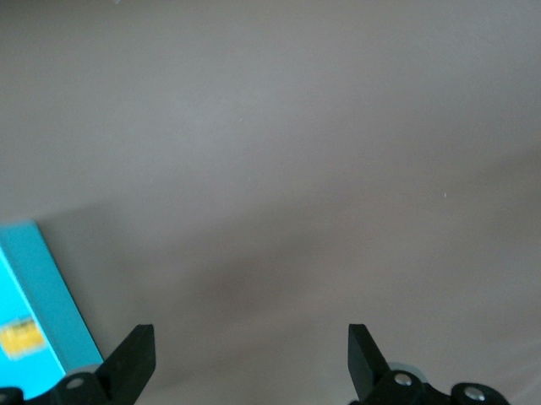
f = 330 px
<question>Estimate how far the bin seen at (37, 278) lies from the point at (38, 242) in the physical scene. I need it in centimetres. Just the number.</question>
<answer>5.8</answer>
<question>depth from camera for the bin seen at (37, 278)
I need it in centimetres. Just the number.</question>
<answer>44.3</answer>
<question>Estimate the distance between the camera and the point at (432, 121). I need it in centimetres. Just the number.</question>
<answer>54.8</answer>
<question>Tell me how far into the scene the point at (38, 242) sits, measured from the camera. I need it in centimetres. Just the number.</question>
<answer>47.4</answer>
